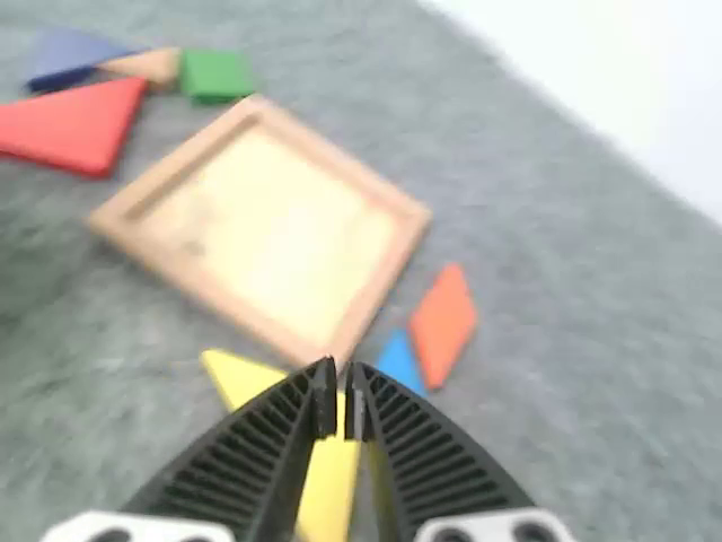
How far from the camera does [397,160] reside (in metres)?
0.298

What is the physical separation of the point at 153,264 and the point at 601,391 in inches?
9.01

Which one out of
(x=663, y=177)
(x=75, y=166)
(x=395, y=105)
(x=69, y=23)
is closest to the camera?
(x=75, y=166)

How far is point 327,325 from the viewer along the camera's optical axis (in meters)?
0.227

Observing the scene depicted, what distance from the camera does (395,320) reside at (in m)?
0.247

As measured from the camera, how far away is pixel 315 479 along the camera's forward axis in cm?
19.7

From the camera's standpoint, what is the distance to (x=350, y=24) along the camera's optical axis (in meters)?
0.345

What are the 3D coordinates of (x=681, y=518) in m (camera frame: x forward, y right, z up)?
(0.252, 0.154, -0.123)

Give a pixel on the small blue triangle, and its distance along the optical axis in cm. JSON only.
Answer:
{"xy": [398, 358], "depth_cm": 23.0}

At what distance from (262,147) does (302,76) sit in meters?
0.066

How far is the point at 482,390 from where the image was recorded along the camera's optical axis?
0.243 metres

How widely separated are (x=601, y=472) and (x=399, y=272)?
0.449 ft

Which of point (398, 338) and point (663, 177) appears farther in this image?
point (663, 177)

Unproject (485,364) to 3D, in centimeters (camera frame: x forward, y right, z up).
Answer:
(25.0, 5.6, -4.5)

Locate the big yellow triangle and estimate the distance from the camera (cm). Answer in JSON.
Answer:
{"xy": [244, 379], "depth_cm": 20.1}

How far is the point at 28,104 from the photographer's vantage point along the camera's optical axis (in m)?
0.223

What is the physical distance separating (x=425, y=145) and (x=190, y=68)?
13.9cm

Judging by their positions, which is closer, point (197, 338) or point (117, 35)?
point (197, 338)

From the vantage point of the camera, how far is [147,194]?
21.9 cm
